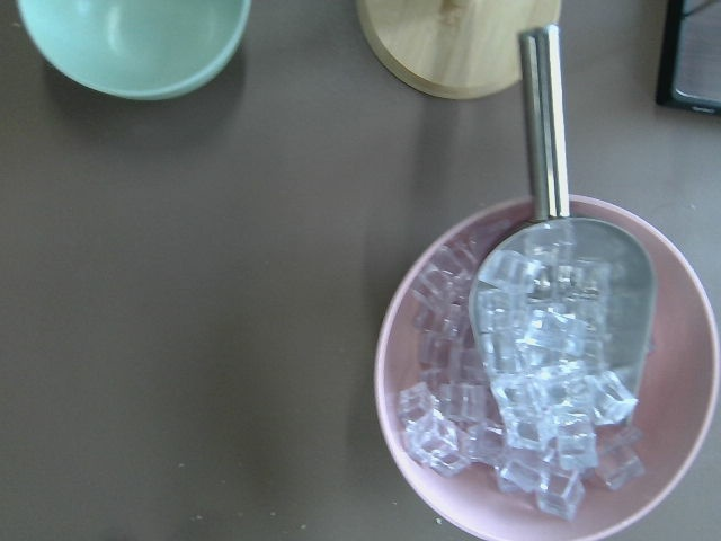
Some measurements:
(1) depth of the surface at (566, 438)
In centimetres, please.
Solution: 30.0 cm.
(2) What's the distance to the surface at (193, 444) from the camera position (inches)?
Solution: 14.5 in.
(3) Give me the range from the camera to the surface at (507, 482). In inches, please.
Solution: 12.9 in.
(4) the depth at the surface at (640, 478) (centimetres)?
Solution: 31.4 cm.
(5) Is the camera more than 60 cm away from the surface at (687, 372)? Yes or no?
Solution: No.
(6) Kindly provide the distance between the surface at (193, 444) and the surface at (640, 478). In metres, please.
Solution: 0.292 m.
